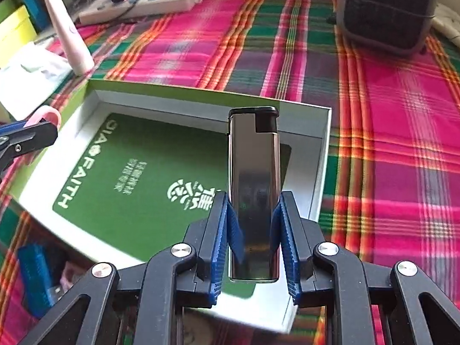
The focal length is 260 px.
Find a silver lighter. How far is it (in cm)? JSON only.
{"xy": [253, 189], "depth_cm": 10.7}
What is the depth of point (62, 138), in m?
0.214
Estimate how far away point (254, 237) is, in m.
0.103
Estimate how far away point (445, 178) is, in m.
0.175
